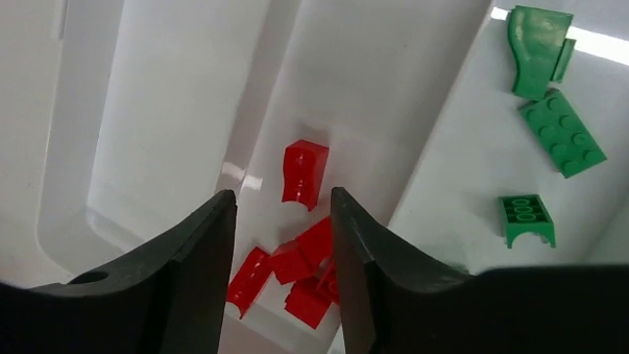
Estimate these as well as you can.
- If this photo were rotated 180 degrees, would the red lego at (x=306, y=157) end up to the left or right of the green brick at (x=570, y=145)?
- Right
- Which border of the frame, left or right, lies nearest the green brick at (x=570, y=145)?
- Right
